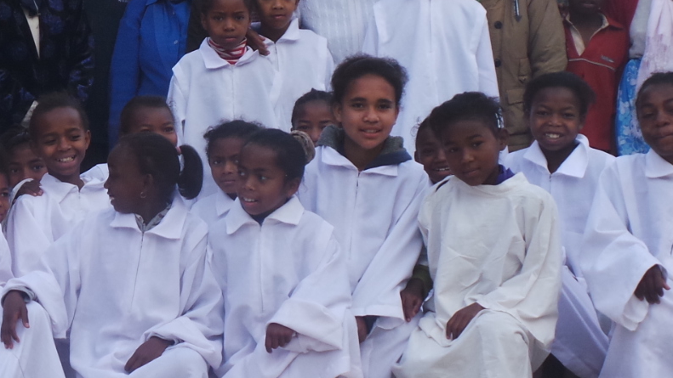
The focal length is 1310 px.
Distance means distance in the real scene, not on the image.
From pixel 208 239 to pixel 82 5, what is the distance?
162 cm

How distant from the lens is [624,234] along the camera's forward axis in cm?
492

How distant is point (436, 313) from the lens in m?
4.83

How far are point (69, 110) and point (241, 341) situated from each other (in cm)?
114

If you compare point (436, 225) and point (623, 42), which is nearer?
point (436, 225)

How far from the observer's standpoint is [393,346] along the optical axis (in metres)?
4.81

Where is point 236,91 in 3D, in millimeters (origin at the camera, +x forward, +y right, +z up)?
(5612, -427, 420)

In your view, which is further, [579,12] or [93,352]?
[579,12]

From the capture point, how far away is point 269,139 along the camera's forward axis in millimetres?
4707

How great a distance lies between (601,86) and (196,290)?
2.33m

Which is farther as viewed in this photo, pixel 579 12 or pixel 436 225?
pixel 579 12

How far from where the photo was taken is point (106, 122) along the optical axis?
6.17m

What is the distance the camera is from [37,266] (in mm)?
4844

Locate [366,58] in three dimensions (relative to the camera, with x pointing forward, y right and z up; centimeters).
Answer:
(512, 11, 51)

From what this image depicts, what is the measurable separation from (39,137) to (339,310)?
4.52ft

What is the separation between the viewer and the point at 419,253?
5.02 m

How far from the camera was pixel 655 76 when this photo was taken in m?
5.12

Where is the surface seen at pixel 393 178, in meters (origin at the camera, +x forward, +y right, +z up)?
(5.05, 0.21, 0.04)

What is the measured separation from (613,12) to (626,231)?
61.7 inches

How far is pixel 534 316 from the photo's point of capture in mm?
4751

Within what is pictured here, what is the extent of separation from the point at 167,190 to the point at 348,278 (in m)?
0.73
